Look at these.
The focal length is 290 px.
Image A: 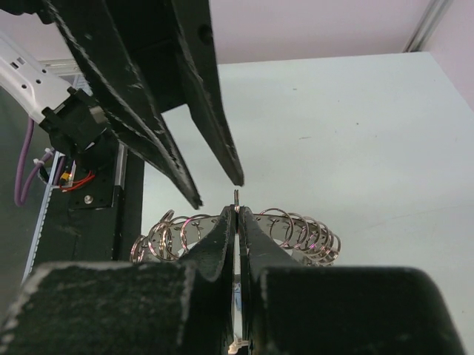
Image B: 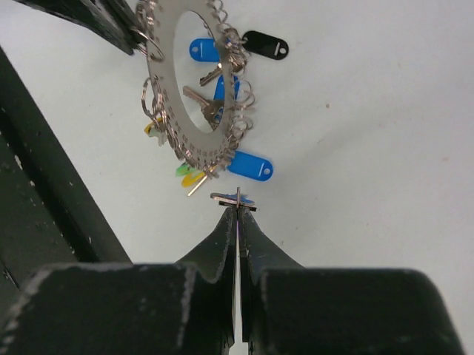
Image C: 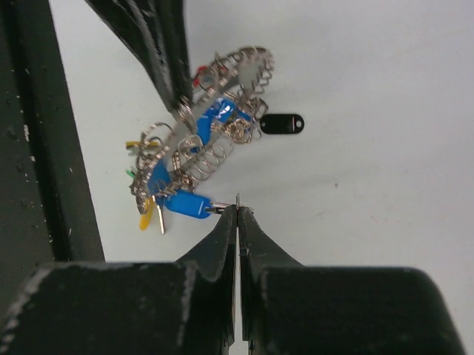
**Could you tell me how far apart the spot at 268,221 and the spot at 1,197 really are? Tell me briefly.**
Roughly 0.255 metres in a straight line.

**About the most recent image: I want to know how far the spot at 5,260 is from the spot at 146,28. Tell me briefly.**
Just about 0.264 metres.

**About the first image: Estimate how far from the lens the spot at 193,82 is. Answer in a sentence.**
That's 0.163 metres.

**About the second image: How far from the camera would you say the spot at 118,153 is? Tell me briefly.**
0.287 metres, roughly.

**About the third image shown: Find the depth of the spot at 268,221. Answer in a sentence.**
It's 0.310 metres away.

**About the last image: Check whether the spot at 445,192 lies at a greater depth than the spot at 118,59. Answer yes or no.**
Yes

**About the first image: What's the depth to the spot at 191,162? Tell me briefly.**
Roughly 0.542 metres from the viewpoint.

